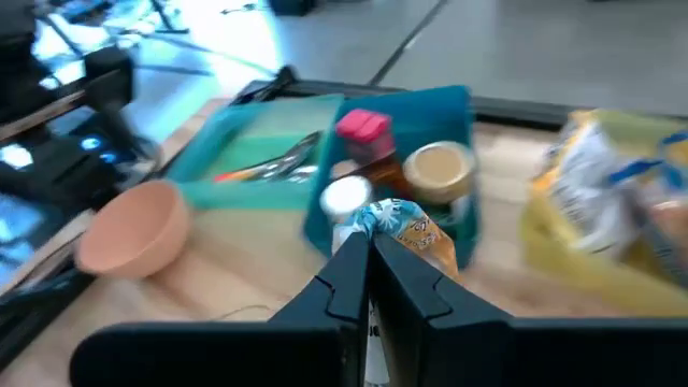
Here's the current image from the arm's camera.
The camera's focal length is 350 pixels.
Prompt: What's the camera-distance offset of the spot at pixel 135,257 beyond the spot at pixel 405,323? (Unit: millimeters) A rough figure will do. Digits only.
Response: 362

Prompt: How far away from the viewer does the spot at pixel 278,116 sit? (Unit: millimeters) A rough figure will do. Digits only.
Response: 633

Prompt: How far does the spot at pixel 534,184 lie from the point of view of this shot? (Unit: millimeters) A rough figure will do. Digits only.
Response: 314

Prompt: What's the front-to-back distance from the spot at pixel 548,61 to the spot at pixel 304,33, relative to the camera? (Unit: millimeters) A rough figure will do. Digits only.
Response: 1227

